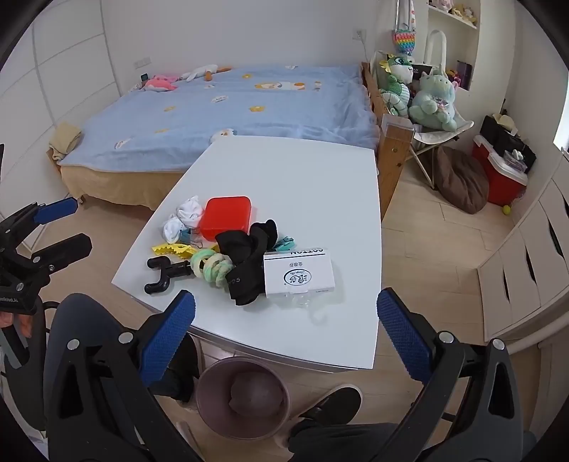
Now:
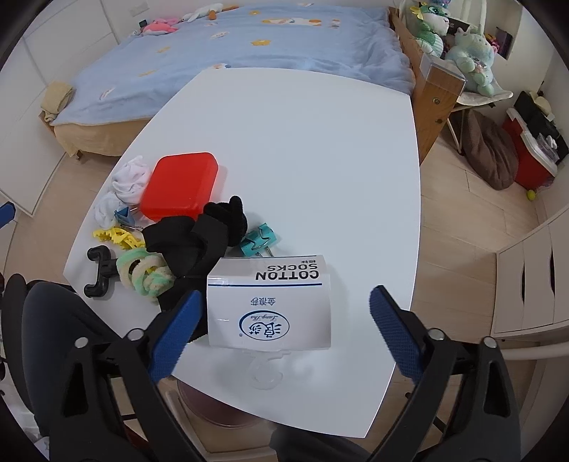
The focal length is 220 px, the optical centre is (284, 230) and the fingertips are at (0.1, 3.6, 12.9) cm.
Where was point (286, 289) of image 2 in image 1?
[307, 257]
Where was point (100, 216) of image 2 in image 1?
[168, 233]
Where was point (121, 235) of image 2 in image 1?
[182, 247]
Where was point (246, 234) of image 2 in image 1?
[275, 243]
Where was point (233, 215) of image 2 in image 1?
[270, 229]
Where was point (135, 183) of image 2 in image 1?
[194, 213]
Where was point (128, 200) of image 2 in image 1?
[189, 224]
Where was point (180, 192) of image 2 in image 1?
[231, 219]
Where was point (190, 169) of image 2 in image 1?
[236, 206]
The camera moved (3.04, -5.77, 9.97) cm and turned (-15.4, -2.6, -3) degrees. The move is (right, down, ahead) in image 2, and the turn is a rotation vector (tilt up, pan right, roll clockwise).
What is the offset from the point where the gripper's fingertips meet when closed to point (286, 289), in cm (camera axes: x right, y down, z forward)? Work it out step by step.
Match in image 1: (307, 257)
Lens distortion: small
With the camera's turn undone = (307, 257) rotated by (15.4, 2.6, 3) degrees = (317, 199)
Disparity in y = 199 − 289 = -90 px
Pixels from centre = 199 − 230 = -31 px
Depth = (focal length × move down − pixels from centre × move ahead) / disparity = (220 × (-5.77) − (-31) × 9.97) / (-90) = (-1269.4 − (-309.07)) / (-90) = -960.33 / (-90) = 10.7 cm
Right of the camera = (x − centre x) × depth / focal length = (286 − 284) × 10.7 / 220 = 0.1 cm
Down from the camera = (y − centre y) × depth / focal length = (289 − 230) × 10.7 / 220 = 2.9 cm
Offset = (right, down, depth) − fingertips = (0.1, 2.9, 10.7) − (0.1, 3.6, 12.9) = (0.0, -0.7, -2.2) cm
Between the fingers? maybe
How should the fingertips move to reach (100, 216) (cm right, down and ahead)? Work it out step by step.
Match in image 1: (168, 233)
Lens distortion: too large to triangulate
Estimated depth ≈ 14.2 cm
Right of the camera ≈ -16.2 cm
Down from the camera ≈ -1.2 cm
Offset = (right, down, depth) − fingertips = (-16.2, -1.2, 14.2) − (0.1, 3.6, 12.9) = (-16.3, -4.8, 1.3) cm
Between the fingers? no
